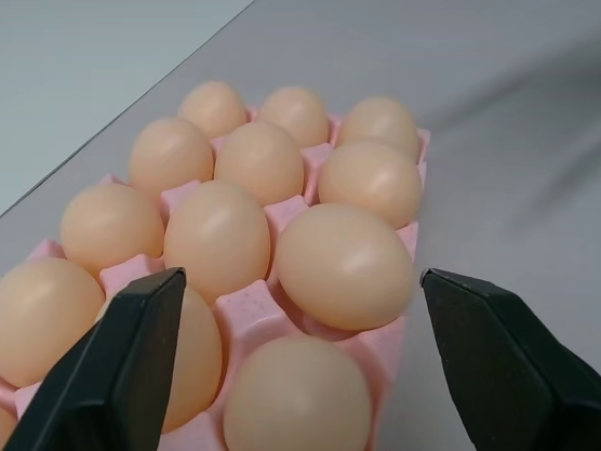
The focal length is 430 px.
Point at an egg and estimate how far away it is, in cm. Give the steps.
Position in the image: (298, 405)
Edges: (230, 391), (367, 441)
Apparent span = √((367 − 230)² + (441 − 391)²) = 146 px
Physical span ≈ 3.7 cm
Distance = focal length × physical span ÷ apparent span = 430 × 3.7 ÷ 146 = 10.9 cm
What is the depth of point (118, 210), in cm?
15.1
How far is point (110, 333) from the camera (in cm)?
7.0
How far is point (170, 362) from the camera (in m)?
0.09
